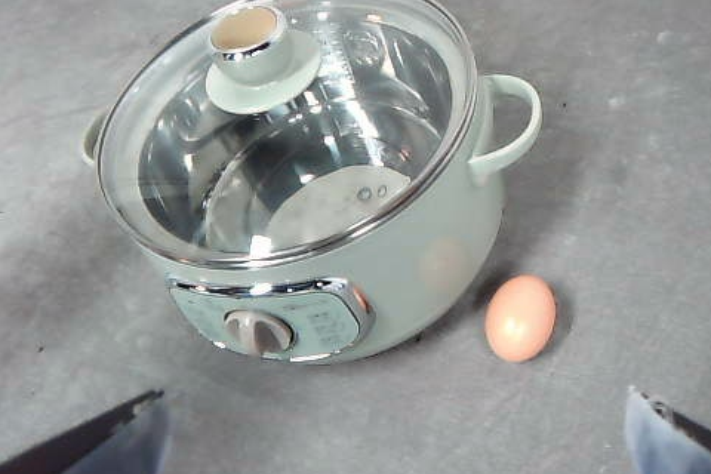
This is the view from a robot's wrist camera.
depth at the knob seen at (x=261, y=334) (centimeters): 37.7
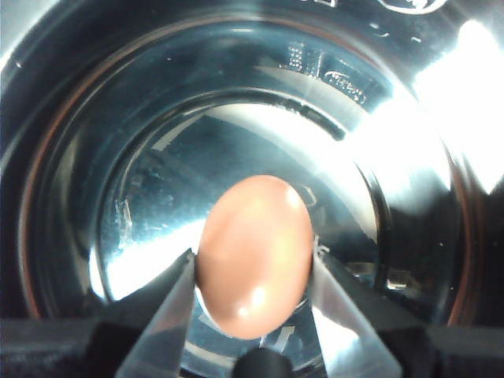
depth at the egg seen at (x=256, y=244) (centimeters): 11.2
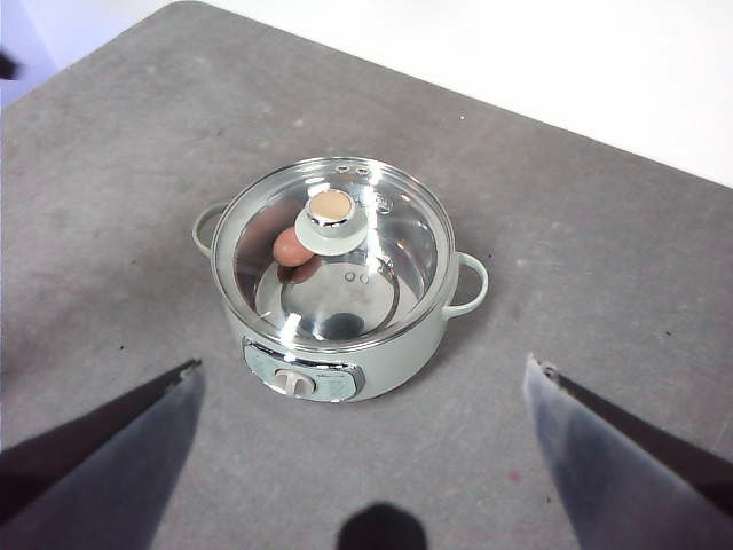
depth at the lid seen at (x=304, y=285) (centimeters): 60.9
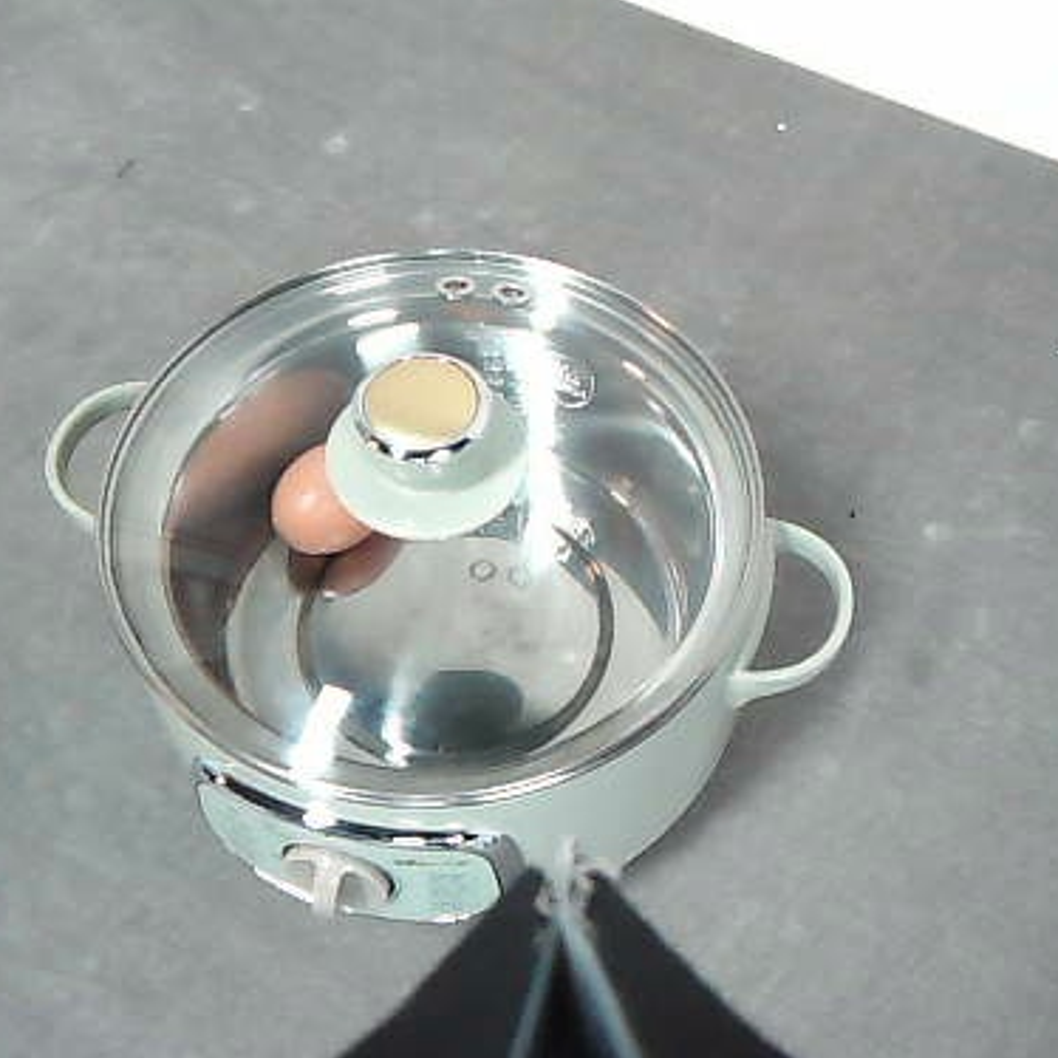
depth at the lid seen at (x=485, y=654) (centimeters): 56.0
